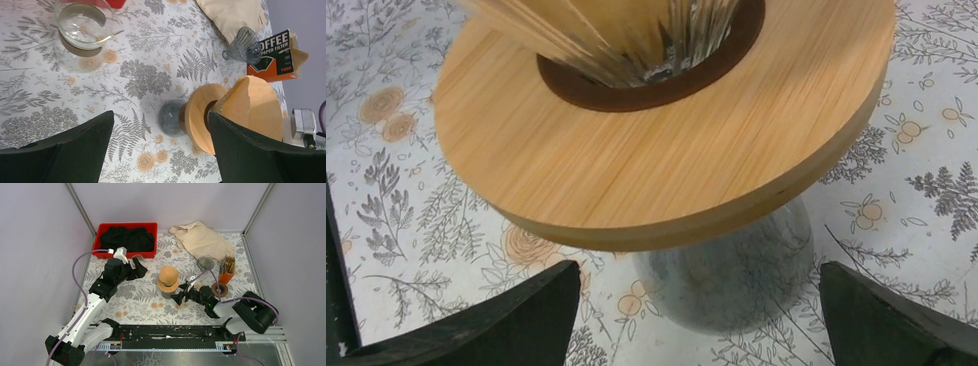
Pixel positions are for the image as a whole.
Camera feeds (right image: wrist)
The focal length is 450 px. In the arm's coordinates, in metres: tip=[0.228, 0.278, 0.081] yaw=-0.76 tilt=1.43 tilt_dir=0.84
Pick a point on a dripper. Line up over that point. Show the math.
Dripper: pixel (673, 142)
Going straight down, the gripper lands at: (698, 272)
Error right in the picture ≈ 0.008 m (measured parallel to the ground, though from here the point appears left of the landing spot)
Error up in the picture ≈ 0.000 m
Picture right, in the arm's axes = (cos(yaw), sin(yaw)) = (cos(-0.76), sin(-0.76)) = (0.725, -0.689)
Picture up, in the arm's axes = (-sin(yaw), cos(yaw)) = (0.689, 0.725)
Move = error right × picture right + error up × picture up = 0.008 × (0.725, -0.689) + 0.000 × (0.689, 0.725) = (0.006, -0.006) m
New position = tip + move = (0.228, 0.278) + (0.006, -0.006) = (0.234, 0.272) m
Length of the move = √(0.006² + (-0.006)²) = 0.008 m
Lined up before the move (within 0.02 m)? 0.008 < 0.02, so yes
